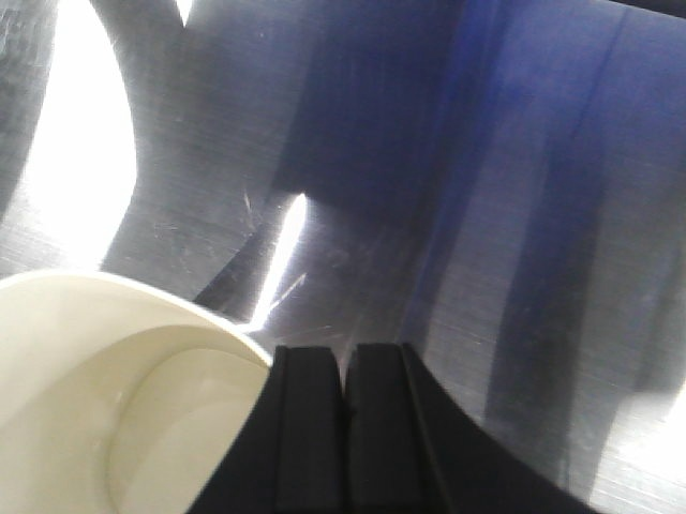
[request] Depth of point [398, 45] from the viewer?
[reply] 0.284 m.
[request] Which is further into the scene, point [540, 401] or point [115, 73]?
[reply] Point [115, 73].
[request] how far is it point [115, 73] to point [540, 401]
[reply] 0.277 m.
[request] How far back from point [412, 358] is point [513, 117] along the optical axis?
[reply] 0.173 m.
